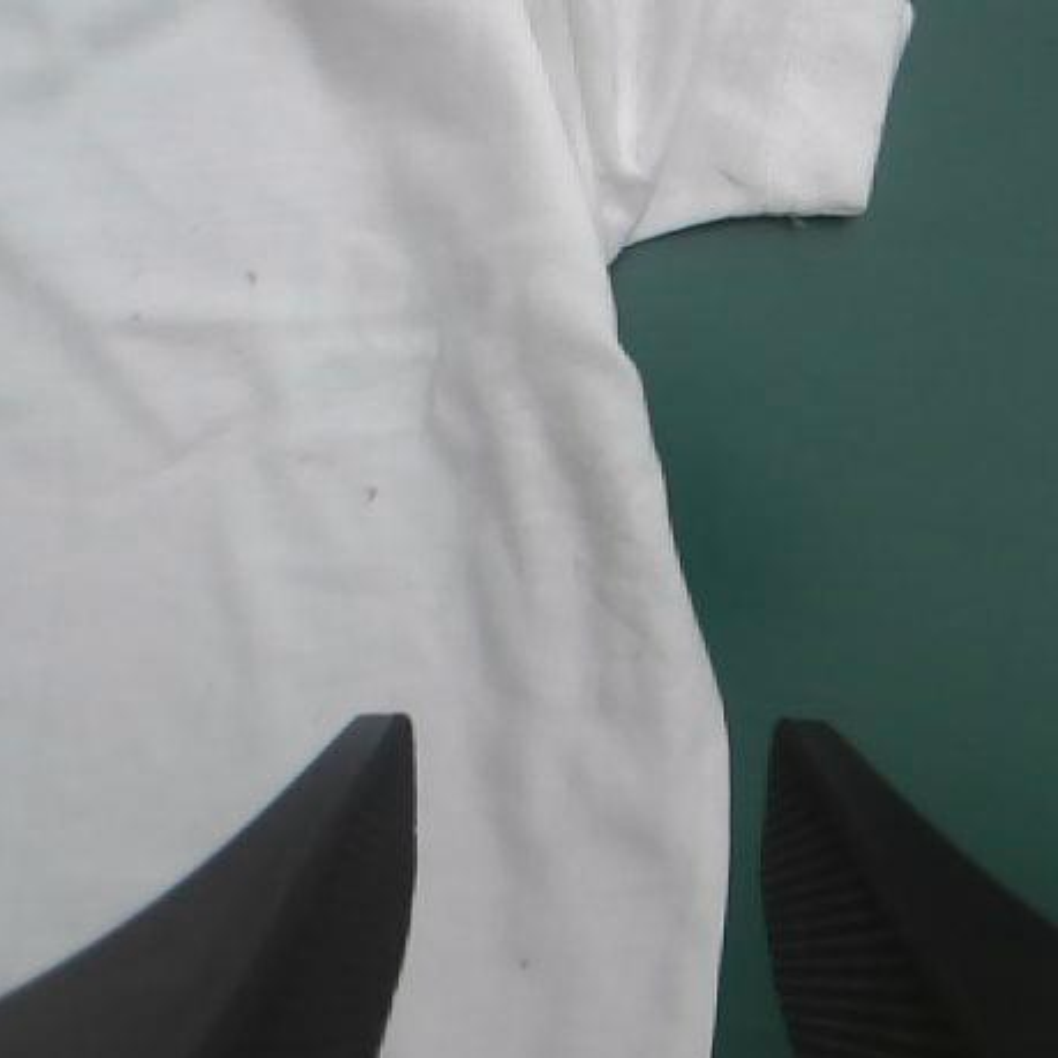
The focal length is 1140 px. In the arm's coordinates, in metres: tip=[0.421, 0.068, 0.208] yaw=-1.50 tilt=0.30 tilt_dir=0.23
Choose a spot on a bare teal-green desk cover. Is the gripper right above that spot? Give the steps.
Bare teal-green desk cover: pixel (987, 427)
Going straight down, the gripper lands at: (611, 607)
Gap right in the picture ≈ 0.081 m
Gap up in the picture ≈ 0.040 m
Picture right, in the arm's axes = (cos(yaw), sin(yaw)) = (cos(-1.50), sin(-1.50)) = (0.071, -0.997)
Picture up, in the arm's axes = (-sin(yaw), cos(yaw)) = (0.997, 0.071)
Move = gap right * picture right + gap up * picture up = 0.081 * (0.071, -0.997) + 0.040 * (0.997, 0.071) = (0.046, -0.078) m
Target = tip + move = (0.421, 0.068) + (0.046, -0.078) = (0.467, -0.010) m
Length of the move = sqrt(0.046^2 + (-0.078)^2) = 0.091 m
Lined up (within 0.02 m)? 0.091 >= 0.02, so no
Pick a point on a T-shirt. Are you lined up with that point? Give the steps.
T-shirt: pixel (250, 443)
Going straight down, the gripper lands at: (611, 607)
Gap right in the picture ≈ -0.081 m
Gap up in the picture ≈ 0.035 m
Picture right, in the arm's axes = (cos(yaw), sin(yaw)) = (cos(-1.50), sin(-1.50)) = (0.071, -0.997)
Picture up, in the arm's axes = (-sin(yaw), cos(yaw)) = (0.997, 0.071)
Move = gap right * picture right + gap up * picture up = -0.081 * (0.071, -0.997) + 0.035 * (0.997, 0.071) = (0.029, 0.083) m
Target = tip + move = (0.421, 0.068) + (0.029, 0.083) = (0.450, 0.151) m
Length of the move = sqrt(0.029^2 + 0.083^2) = 0.088 m
Lined up (within 0.02 m)? 0.088 >= 0.02, so no
